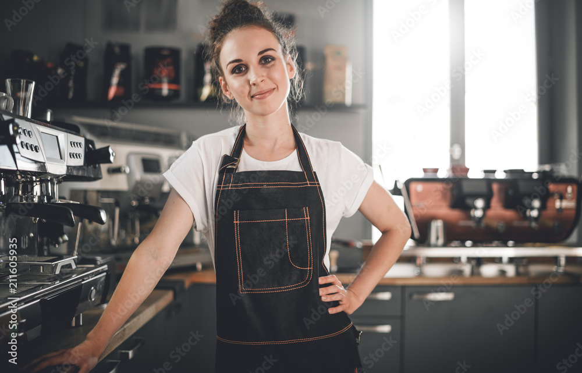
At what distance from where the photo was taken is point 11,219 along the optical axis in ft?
3.32

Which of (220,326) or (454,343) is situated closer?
(220,326)

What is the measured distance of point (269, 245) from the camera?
104cm

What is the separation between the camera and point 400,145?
106 inches

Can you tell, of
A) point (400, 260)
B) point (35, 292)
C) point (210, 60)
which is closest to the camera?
point (35, 292)

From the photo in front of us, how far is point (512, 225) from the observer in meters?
2.12

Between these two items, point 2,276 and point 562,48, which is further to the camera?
point 562,48

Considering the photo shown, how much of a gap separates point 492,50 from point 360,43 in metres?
0.90

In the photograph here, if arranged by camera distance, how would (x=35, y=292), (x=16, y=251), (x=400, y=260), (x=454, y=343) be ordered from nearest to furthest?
(x=35, y=292)
(x=16, y=251)
(x=454, y=343)
(x=400, y=260)

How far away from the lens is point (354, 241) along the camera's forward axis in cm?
210

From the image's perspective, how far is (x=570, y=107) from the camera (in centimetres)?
256

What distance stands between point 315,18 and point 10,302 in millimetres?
2321

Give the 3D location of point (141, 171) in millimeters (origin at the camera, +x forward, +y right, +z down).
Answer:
(1903, -686, -69)

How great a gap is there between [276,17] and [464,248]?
1.65 meters

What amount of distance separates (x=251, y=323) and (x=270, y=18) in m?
0.82

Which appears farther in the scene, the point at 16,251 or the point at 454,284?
the point at 454,284

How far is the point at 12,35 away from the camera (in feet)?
8.21

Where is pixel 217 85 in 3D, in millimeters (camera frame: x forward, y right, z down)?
(1244, -219, -304)

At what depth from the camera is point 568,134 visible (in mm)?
2586

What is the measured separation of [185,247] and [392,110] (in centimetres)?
157

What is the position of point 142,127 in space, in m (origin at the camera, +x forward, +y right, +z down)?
(2.19, -0.79, -0.31)

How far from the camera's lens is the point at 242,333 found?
1.02m

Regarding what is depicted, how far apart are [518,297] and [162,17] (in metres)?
2.53
